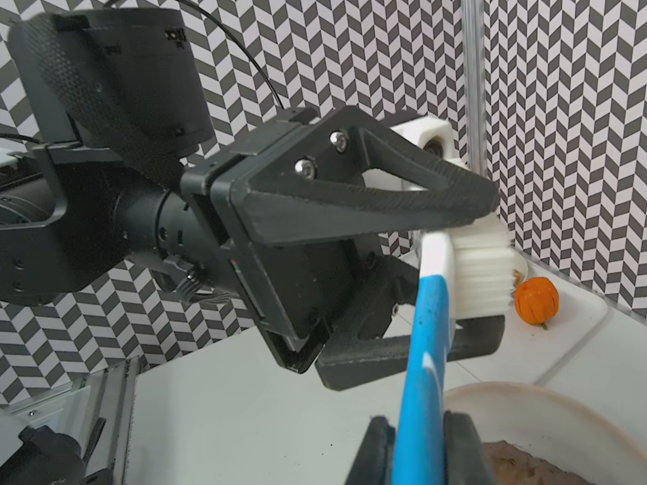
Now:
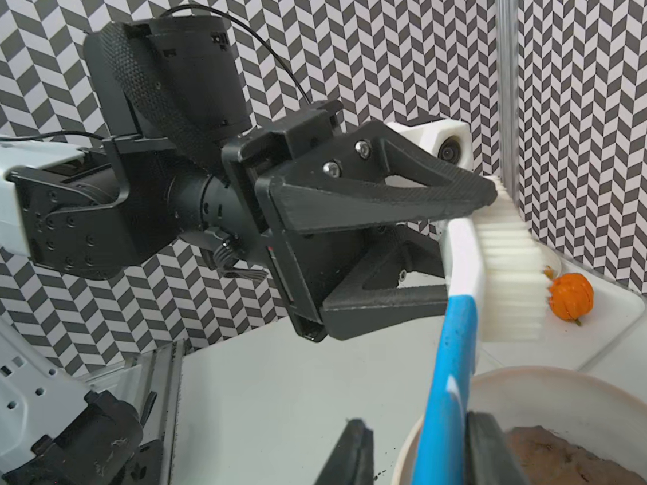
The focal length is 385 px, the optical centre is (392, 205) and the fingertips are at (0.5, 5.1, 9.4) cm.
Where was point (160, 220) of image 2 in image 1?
[105, 241]
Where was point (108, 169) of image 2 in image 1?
[41, 180]
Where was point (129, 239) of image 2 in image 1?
[67, 263]
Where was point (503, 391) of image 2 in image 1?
[469, 406]
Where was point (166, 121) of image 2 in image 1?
[108, 129]
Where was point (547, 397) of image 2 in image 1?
[511, 411]
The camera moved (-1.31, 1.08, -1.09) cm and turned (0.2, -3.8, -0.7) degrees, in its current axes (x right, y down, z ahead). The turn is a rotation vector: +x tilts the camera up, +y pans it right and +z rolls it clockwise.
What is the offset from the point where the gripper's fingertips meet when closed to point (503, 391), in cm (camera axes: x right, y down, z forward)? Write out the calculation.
Match in image 1: (469, 406)
Lens distortion: small
With the camera's turn undone = (469, 406) rotated by (-0.2, 3.8, 0.7) degrees = (494, 412)
Parallax in y = 412 - 391 = 21 px
Pixels from centre = 412 - 205 = 207 px
Depth = (focal length × move down - pixels from centre × move ahead) / parallax = (385 × 1.08 - 207 × (-1.09)) / 21 = (415.8 - (-225.63)) / 21 = 641.43 / 21 = 30.5 cm
Right of the camera ≈ 8.7 cm
Down from the camera ≈ 13.7 cm
Offset = (right, down, depth) - fingertips = (8.7, 13.7, 30.5) - (0.5, 5.1, 9.4) = (8.2, 8.6, 21.1) cm
Between the fingers? no
